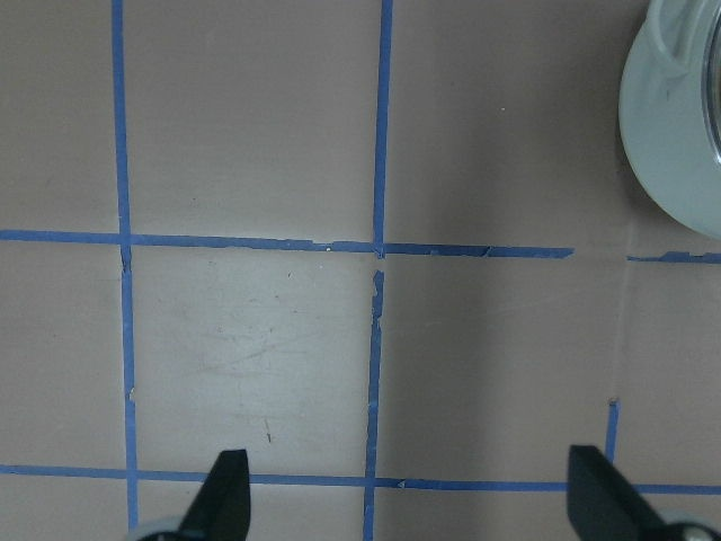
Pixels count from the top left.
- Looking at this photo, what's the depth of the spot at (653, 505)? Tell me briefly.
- From the viewpoint of this photo, the spot at (653, 505) is 0.536m away.
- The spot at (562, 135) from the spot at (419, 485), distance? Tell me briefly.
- The real-world distance between the spot at (562, 135) and the spot at (419, 485) is approximately 0.367m.
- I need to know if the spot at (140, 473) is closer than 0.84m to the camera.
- Yes.
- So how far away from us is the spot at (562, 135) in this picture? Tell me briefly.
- Seen from the camera, the spot at (562, 135) lies at a depth of 0.479m.
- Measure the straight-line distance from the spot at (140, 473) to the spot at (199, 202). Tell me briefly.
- Going straight from the spot at (140, 473) to the spot at (199, 202) covers 0.280m.
